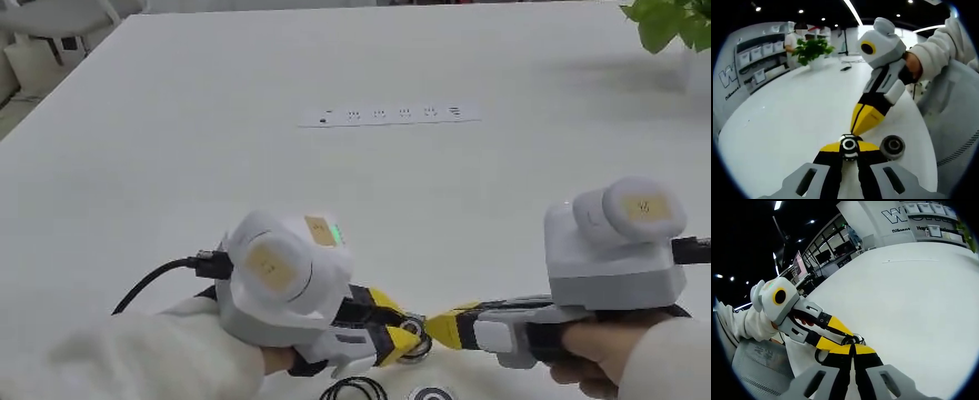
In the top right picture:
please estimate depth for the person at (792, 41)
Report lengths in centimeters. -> 93.9 centimeters or so.
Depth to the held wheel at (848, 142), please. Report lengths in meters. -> 0.125 meters from the camera.
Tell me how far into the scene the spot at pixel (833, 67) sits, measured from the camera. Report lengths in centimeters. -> 68.3 centimeters.
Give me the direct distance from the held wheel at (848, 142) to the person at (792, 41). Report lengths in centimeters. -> Estimated: 157.6 centimeters.
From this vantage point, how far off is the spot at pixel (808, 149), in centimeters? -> Maybe 13.1 centimeters.
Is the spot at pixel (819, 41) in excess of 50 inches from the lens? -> No.
